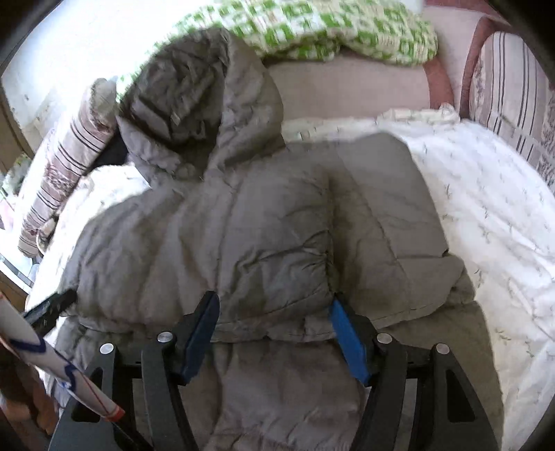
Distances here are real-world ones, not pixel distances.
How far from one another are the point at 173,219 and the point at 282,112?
8.22 inches

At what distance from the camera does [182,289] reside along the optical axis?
0.453 feet

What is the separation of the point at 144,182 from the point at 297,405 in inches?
19.21

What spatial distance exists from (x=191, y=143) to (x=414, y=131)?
0.397 m

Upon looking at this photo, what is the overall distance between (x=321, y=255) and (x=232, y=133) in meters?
0.229

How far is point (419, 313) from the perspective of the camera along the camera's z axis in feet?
0.345

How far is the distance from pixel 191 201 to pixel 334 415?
0.201 metres

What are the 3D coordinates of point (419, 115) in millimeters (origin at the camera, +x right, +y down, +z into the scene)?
(295, -250, 303)

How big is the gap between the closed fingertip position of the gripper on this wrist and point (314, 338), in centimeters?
3.6

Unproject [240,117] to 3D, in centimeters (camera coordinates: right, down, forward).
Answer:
(-4.5, -16.6, 25.5)

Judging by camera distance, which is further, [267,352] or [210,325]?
[267,352]

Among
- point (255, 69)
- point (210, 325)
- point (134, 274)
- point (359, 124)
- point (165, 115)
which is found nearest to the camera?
point (210, 325)

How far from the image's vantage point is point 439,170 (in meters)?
0.215

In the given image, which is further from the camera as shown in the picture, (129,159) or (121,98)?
(129,159)

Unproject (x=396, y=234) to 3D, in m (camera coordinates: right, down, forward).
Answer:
(0.084, -0.003, 0.129)

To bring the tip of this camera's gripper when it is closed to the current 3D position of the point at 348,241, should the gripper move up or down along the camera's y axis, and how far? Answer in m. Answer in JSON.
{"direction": "up", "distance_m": 0.035}

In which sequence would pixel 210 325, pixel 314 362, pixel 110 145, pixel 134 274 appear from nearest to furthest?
pixel 210 325 < pixel 314 362 < pixel 134 274 < pixel 110 145

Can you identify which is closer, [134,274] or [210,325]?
[210,325]

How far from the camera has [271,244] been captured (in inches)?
4.97

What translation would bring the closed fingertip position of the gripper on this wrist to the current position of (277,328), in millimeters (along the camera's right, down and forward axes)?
(1, 19, -4)

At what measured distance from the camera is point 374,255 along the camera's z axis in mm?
126

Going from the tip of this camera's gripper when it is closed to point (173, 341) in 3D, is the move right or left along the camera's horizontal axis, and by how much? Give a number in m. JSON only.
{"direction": "left", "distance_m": 0.039}

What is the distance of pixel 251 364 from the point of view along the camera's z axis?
0.412ft

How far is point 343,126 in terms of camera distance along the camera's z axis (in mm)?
343

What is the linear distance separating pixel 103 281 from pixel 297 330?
0.573ft

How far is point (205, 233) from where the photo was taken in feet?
0.514

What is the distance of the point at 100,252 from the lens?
170 millimetres
